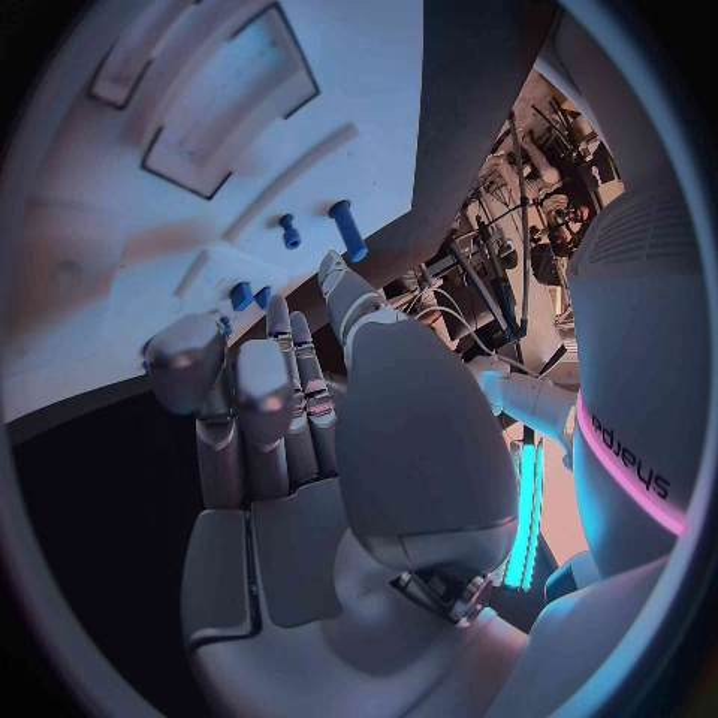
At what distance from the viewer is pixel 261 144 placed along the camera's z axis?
77mm

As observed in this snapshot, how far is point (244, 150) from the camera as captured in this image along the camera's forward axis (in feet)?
0.22

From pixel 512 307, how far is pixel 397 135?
69.9cm

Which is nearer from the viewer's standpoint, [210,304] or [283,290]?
[210,304]

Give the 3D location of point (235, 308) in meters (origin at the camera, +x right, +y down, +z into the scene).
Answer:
(-0.118, -0.039, 0.180)

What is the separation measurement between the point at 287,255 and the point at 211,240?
0.08 m

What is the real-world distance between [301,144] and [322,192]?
43 mm

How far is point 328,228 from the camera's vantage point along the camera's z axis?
0.18 m

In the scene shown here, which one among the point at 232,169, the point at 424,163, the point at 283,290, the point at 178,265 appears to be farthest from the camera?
the point at 283,290

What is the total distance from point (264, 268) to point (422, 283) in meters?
1.31

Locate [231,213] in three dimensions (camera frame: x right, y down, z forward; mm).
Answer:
(-84, -79, 109)

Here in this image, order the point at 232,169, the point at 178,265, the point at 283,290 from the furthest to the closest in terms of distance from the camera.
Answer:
1. the point at 283,290
2. the point at 178,265
3. the point at 232,169

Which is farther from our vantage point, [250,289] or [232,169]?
[250,289]

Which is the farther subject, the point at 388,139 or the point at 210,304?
the point at 210,304

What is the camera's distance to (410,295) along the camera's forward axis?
60.76 inches

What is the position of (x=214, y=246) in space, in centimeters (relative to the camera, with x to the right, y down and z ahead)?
(-10.6, -6.8, 12.3)

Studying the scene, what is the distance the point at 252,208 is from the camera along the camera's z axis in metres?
0.12

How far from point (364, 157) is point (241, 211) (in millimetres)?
95

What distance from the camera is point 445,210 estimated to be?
294 mm

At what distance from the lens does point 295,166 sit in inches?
4.07

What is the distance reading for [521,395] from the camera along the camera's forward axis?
0.35 meters

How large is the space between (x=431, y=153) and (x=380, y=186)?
0.06 m

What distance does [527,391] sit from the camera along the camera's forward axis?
342 millimetres
